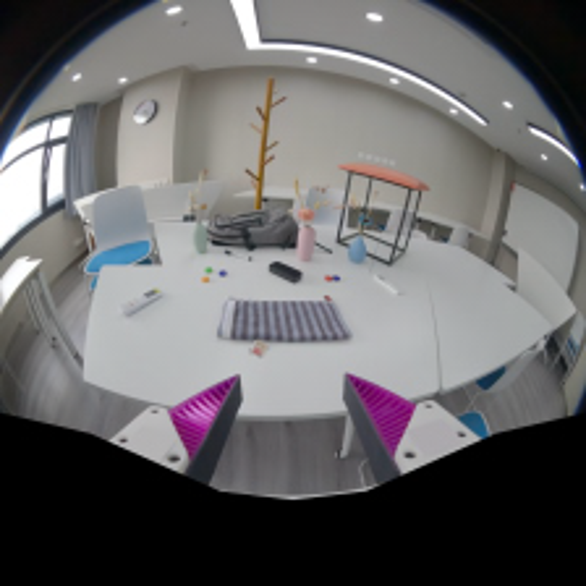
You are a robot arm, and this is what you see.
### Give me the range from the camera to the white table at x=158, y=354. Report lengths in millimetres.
489

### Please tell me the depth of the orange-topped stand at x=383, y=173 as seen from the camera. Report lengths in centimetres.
89.3

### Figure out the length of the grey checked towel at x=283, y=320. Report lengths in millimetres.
351

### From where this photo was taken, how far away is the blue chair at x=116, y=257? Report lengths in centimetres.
99.8

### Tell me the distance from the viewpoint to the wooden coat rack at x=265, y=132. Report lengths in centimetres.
126.3

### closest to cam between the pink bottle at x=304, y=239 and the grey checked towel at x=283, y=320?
grey checked towel

